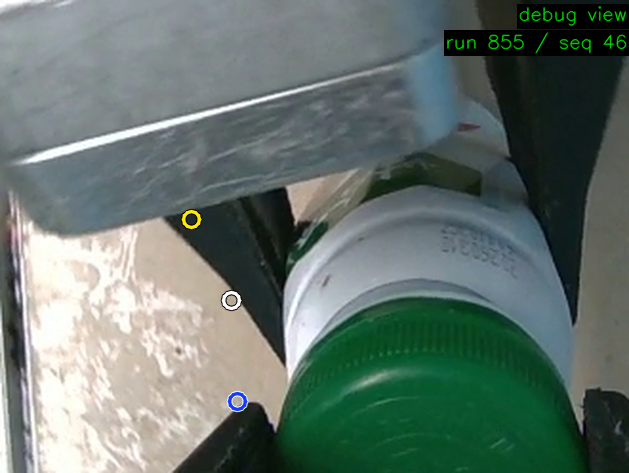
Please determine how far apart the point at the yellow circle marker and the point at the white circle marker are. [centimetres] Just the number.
16

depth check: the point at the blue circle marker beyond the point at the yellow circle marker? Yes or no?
yes

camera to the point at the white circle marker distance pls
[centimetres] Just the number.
29

